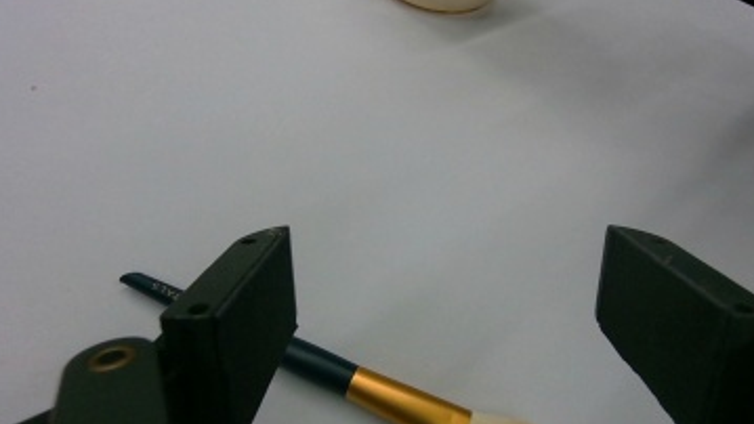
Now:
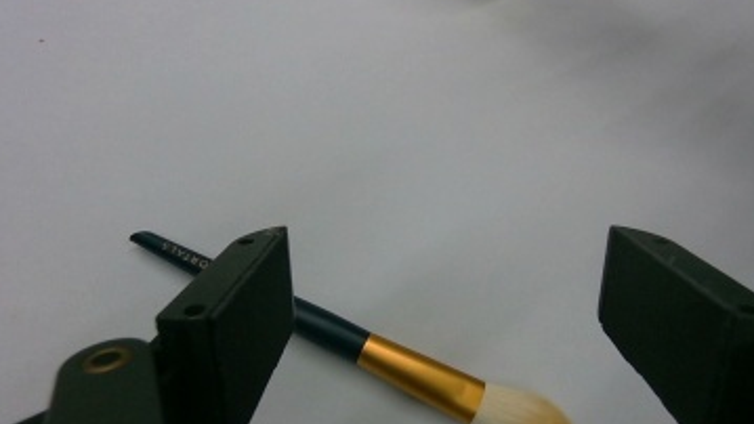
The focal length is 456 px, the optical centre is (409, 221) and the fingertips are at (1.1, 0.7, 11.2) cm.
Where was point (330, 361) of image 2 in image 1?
[319, 395]
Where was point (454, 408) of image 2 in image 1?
out of view
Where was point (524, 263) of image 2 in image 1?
[509, 287]
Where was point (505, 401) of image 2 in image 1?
out of view
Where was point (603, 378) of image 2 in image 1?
[589, 403]
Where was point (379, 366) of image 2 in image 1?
[366, 398]
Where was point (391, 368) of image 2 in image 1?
[379, 400]
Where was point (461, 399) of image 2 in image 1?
out of view
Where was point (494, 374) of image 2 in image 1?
[479, 403]
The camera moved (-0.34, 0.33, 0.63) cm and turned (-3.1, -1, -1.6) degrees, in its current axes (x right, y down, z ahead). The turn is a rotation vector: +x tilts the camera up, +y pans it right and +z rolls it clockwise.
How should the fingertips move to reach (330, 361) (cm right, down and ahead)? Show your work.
In image 1: (319, 395)
Lens distortion: small
Corrected for the turn = (319, 395) rotated by (3.1, 1, 1.6) degrees = (324, 364)
Parallax in x = 324 - 330 = -6 px, too small to triangulate
Estimated depth: about 16.8 cm
Right of the camera = (x - centre x) * depth / focal length = (330 - 409) * 16.8 / 456 = -2.9 cm
Down from the camera = (y - centre y) * depth / focal length = (361 - 221) * 16.8 / 456 = 5.2 cm
Offset = (right, down, depth) - fingertips = (-2.9, 5.2, 16.8) - (1.1, 0.7, 11.2) = (-4.0, 4.5, 5.6) cm
Between the fingers? no
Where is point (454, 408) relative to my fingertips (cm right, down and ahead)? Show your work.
In image 1: out of view, so can't triangulate
Estimated depth: about 15.6 cm
Right of the camera = (x - centre x) * depth / focal length = (454 - 409) * 15.6 / 456 = 1.5 cm
Down from the camera = (y - centre y) * depth / focal length = (408 - 221) * 15.6 / 456 = 6.4 cm
Offset = (right, down, depth) - fingertips = (1.5, 6.4, 15.6) - (1.1, 0.7, 11.2) = (0.4, 5.7, 4.4) cm
Between the fingers? no
